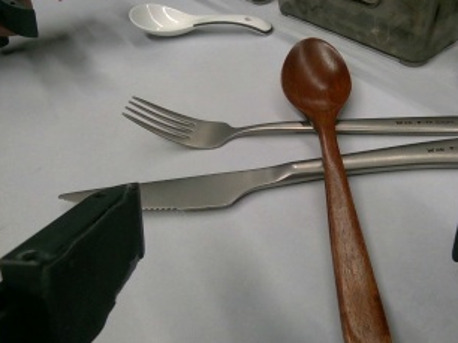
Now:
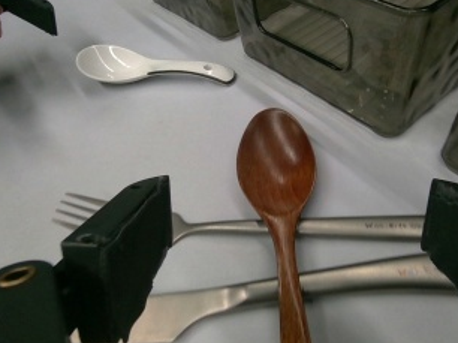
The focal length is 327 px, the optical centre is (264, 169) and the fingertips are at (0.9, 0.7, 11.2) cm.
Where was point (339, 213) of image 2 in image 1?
[372, 116]
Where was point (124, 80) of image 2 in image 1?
[172, 31]
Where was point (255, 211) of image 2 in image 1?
[297, 115]
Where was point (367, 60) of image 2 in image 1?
out of view
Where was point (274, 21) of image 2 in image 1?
out of view
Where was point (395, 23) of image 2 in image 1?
out of view
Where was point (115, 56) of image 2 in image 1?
[164, 11]
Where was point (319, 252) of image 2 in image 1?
[355, 144]
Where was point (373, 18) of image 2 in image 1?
out of view
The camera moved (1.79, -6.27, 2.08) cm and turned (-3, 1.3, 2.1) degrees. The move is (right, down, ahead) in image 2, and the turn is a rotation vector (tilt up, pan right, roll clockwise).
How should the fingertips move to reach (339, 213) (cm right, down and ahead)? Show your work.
In image 1: (372, 116)
Lens distortion: small
With the camera's turn undone = (372, 116) rotated by (3, -1.3, -2.1) degrees = (363, 95)
Disparity in y = 95 - 213 = -118 px
Pixels from centre = 95 - 169 = -74 px
Depth = (focal length * move down - pixels from centre * move ahead) / disparity = (327 * (-6.27) - (-74) * 2.08) / (-118) = (-2050.29 - (-153.92)) / (-118) = -1896.37 / (-118) = 16.1 cm
Right of the camera = (x - centre x) * depth / focal length = (339 - 264) * 16.1 / 327 = 3.7 cm
Down from the camera = (y - centre y) * depth / focal length = (213 - 169) * 16.1 / 327 = 2.2 cm
From the fingertips = (right, down, depth) - fingertips = (3.7, 2.2, 16.1) - (0.9, 0.7, 11.2) = (2.8, 1.5, 4.9) cm
Is that point where the fingertips would close? no
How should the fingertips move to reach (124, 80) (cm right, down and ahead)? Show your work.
In image 1: (172, 31)
Lens distortion: small
With the camera's turn undone = (172, 31) rotated by (3, -1.3, -2.1) degrees = (156, 13)
Disparity in y = 13 - 80 = -67 px
Pixels from centre = 13 - 169 = -156 px
Depth = (focal length * move down - pixels from centre * move ahead) / disparity = (327 * (-6.27) - (-156) * 2.08) / (-67) = (-2050.29 - (-324.48)) / (-67) = -1725.81 / (-67) = 25.8 cm
Right of the camera = (x - centre x) * depth / focal length = (124 - 264) * 25.8 / 327 = -11.0 cm
Down from the camera = (y - centre y) * depth / focal length = (80 - 169) * 25.8 / 327 = -7.0 cm
From the fingertips = (right, down, depth) - fingertips = (-11.0, -7.0, 25.8) - (0.9, 0.7, 11.2) = (-11.9, -7.7, 14.6) cm
Is that point where the fingertips would close? no
